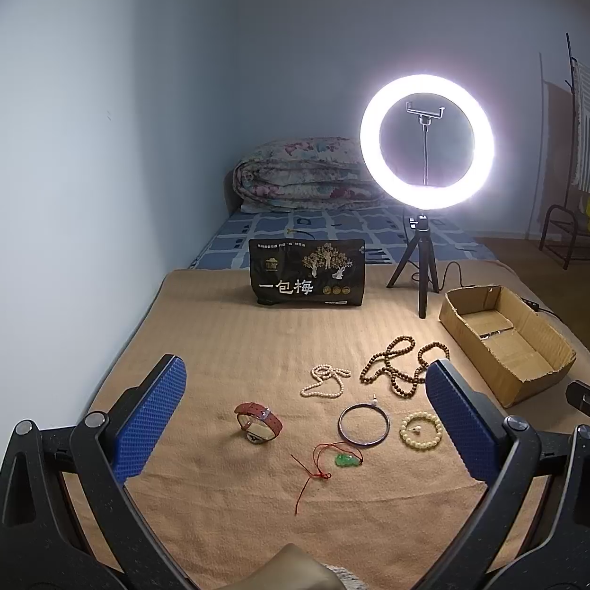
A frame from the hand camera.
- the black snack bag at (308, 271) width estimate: 0.130m
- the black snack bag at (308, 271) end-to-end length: 0.239m
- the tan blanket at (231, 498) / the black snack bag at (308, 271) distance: 0.441m
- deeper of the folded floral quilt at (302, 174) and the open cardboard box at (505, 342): The folded floral quilt
